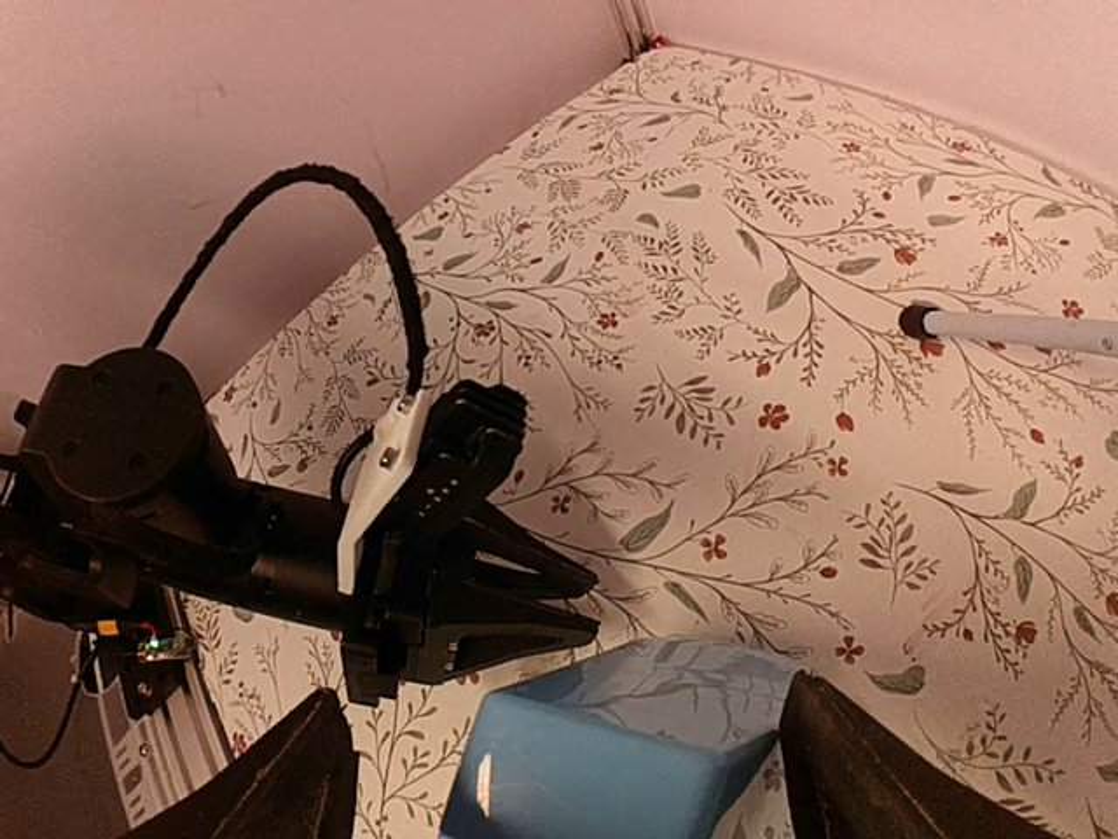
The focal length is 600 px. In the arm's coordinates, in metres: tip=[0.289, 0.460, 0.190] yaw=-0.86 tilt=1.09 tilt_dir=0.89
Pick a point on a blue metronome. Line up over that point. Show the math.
Blue metronome: pixel (603, 769)
Spot straight below the gripper: (569, 720)
Offset right in the picture ~ 0.010 m
Offset up in the picture ~ -0.010 m
Picture right, in the arm's axes = (cos(yaw), sin(yaw)) = (cos(-0.86), sin(-0.86)) = (0.652, -0.758)
Picture up, in the arm's axes = (-sin(yaw), cos(yaw)) = (0.758, 0.652)
Move = offset right * picture right + offset up * picture up = 0.010 * (0.652, -0.758) + (-0.010) * (0.758, 0.652) = (-0.001, -0.014) m
New position = tip + move = (0.289, 0.460) + (-0.001, -0.014) = (0.288, 0.446) m
Length of the move = sqrt((-0.001)**2 + (-0.014)**2) = 0.014 m
Lined up already (within 0.02 m)? 0.014 < 0.02, so yes
